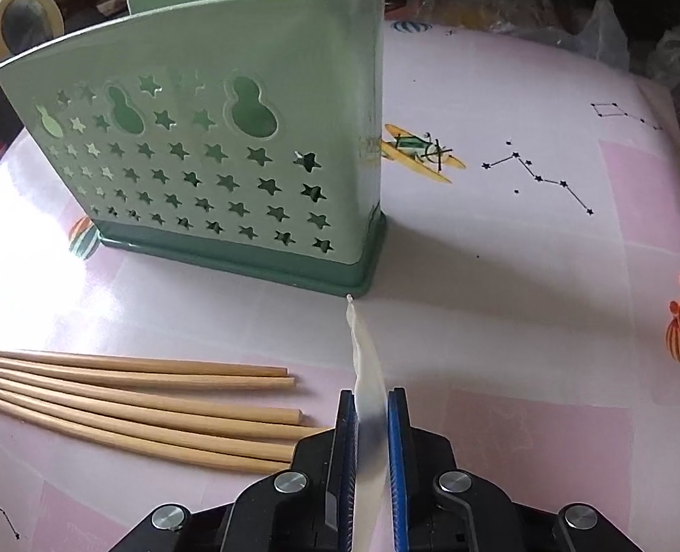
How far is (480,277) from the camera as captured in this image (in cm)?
19.5

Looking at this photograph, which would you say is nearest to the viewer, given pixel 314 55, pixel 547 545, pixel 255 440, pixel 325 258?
pixel 547 545

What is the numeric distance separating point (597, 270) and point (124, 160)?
0.245 m

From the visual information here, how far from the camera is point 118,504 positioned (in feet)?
0.481

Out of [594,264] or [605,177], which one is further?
[605,177]

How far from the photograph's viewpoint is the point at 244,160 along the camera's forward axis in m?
0.141

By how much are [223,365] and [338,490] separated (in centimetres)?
11.3

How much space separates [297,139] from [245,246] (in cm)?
8.1

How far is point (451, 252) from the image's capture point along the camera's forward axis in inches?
8.07

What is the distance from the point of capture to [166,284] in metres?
0.212

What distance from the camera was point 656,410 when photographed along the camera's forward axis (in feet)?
0.471

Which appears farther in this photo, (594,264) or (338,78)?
(594,264)

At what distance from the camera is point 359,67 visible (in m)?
0.108

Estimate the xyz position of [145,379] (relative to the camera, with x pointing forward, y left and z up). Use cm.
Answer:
(17.5, 9.5, -4.8)

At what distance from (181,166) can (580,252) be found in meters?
0.205

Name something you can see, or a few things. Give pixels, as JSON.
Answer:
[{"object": "white soup spoon", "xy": [364, 374]}]

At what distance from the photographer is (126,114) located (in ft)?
0.435

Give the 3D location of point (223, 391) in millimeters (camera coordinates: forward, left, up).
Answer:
(173, 54, -52)
